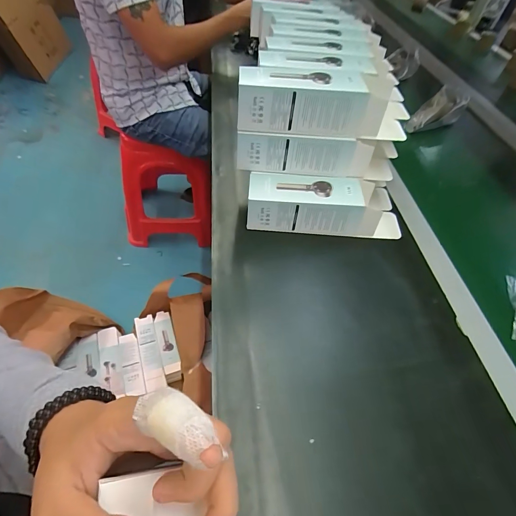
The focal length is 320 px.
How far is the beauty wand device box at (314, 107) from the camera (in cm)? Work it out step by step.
Edge pixels: (238, 99), (388, 106)
Real size ~ 20.0 cm
Size in the image = sqrt((388 - 238)**2 + (106 - 99)**2) = 150 px
Distance from the camera = focal length * real size / size in the image = 320 * 20.0 / 150 = 42.7 cm
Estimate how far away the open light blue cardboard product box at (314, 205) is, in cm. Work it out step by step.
Edge pixels: (247, 206), (396, 216)
Real size ~ 22.1 cm
Size in the image = sqrt((396 - 247)**2 + (216 - 206)**2) = 149 px
Distance from the camera = focal length * real size / size in the image = 320 * 22.1 / 149 = 47.5 cm
